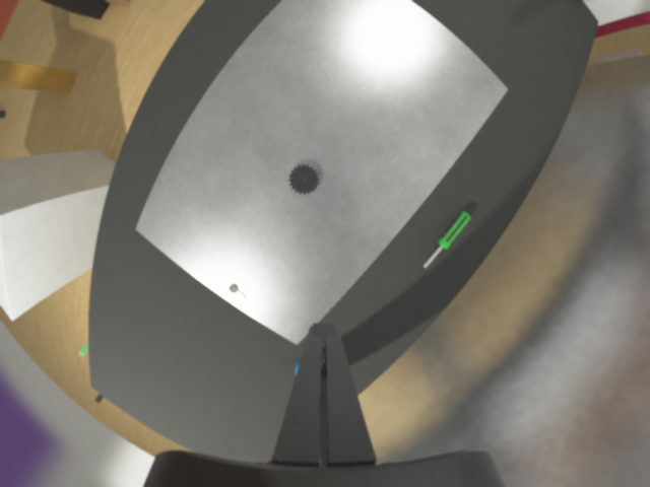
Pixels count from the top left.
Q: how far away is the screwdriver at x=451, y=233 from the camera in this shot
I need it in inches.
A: Seen from the camera, the screwdriver at x=451, y=233 lies at a depth of 16.2 in.
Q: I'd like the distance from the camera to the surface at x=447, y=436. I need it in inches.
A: The surface at x=447, y=436 lies at roughly 16.2 in from the camera.
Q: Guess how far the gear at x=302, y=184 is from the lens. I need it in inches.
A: The photo places the gear at x=302, y=184 at a depth of 15.8 in.
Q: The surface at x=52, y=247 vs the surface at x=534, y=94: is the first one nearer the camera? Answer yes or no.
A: No.
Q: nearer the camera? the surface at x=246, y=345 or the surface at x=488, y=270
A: The surface at x=246, y=345 and the surface at x=488, y=270 differ in depth, and the closer of them is the surface at x=246, y=345.
